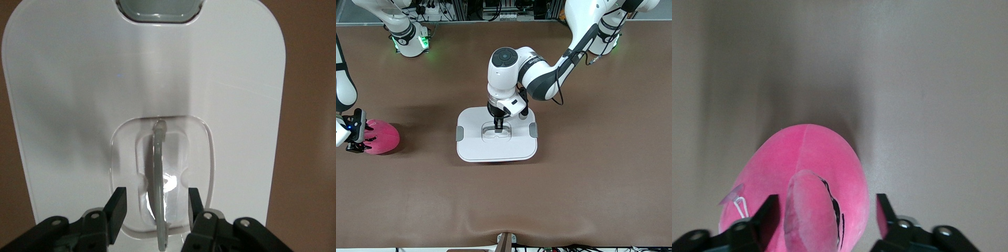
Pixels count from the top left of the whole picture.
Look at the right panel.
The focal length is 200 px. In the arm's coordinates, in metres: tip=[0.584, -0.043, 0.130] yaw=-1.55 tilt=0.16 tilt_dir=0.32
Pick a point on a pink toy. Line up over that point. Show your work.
Pink toy: pixel (813, 158)
Where the gripper would land: (828, 200)
Offset right in the image ≈ -0.013 m
Offset up in the image ≈ 0.033 m
Image right, in the arm's axes = (cos(yaw), sin(yaw)) = (cos(-1.55), sin(-1.55)) = (0.021, -1.000)
Image up, in the arm's axes = (-sin(yaw), cos(yaw)) = (1.000, 0.021)
Move = offset right * image right + offset up * image up = -0.013 * (0.021, -1.000) + 0.033 * (1.000, 0.021) = (0.033, 0.014) m
Goal = tip + move = (0.584, -0.043) + (0.033, 0.014) = (0.617, -0.029) m
Length of the move = sqrt(0.033^2 + 0.014^2) = 0.036 m
Lined up before moving (within 0.02 m)? 0.036 >= 0.02, so no
